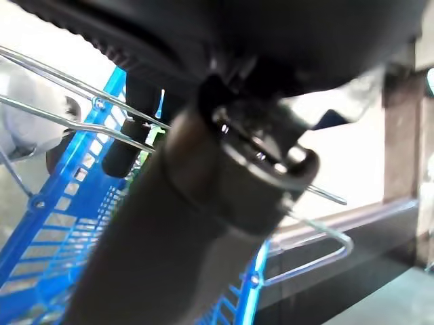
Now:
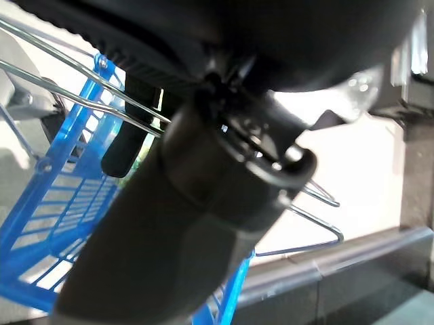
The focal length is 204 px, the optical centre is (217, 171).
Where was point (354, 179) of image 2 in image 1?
[326, 148]
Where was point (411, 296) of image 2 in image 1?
[397, 274]
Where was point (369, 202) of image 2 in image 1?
[345, 174]
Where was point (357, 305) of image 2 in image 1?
[330, 283]
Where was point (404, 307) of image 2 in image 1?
[388, 286]
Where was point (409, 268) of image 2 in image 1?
[392, 243]
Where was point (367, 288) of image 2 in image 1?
[341, 264]
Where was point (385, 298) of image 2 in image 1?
[365, 276]
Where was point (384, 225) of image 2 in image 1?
[365, 200]
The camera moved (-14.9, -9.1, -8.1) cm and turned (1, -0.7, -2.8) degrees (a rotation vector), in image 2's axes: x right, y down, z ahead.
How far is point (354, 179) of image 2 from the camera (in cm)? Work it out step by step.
In image 1: (326, 148)
Lens distortion: small
With the camera's turn undone = (326, 148) rotated by (-1, 0.7, 2.8) degrees = (330, 157)
Disparity in x = 330 - 354 = -24 px
Pixels from centre = 330 - 217 = 113 px
Depth = (focal length × move right - pixels from centre × move ahead) / disparity = (204 × (-14.9) - 113 × (-8.1)) / (-24) = (-3039.6 - (-915.3)) / (-24) = -2124.3 / (-24) = 88.5 cm
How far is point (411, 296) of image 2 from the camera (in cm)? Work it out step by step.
In image 1: (397, 274)
Lens distortion: too large to triangulate
Depth by eye ≈ 95.0 cm
